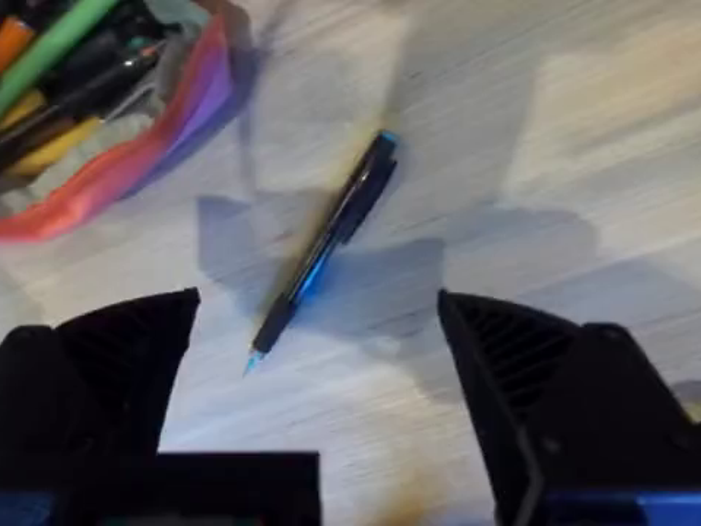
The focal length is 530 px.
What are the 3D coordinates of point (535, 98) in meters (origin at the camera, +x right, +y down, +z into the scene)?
(0.079, -0.071, 0.236)

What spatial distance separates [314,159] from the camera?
25.2cm

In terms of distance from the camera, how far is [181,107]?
0.178 metres

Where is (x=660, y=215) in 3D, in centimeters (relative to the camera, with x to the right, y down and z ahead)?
(13.9, -2.2, 25.1)

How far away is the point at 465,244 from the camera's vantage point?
0.262 meters

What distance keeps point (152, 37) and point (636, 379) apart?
0.664 ft

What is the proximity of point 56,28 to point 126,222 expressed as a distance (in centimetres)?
9.9

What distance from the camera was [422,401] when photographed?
29.4cm

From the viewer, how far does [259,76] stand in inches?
9.48

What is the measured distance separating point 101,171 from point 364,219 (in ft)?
0.404

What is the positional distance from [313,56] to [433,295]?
12.8 centimetres

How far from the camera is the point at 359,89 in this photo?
0.787 ft

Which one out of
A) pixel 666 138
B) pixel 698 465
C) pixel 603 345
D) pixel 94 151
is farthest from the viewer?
pixel 666 138

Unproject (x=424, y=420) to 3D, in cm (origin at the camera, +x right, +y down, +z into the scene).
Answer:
(4.0, 8.6, 29.8)

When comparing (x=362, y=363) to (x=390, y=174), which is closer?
(x=390, y=174)

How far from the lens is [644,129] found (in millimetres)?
238

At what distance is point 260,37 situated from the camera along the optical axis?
0.235 metres

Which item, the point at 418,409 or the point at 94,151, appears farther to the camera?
the point at 418,409

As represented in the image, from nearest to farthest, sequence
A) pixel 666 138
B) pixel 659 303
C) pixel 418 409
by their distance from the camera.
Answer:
pixel 666 138 < pixel 659 303 < pixel 418 409

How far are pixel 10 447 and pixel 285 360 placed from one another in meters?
0.190

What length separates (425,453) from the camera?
30.6 cm

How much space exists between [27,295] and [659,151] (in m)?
0.327
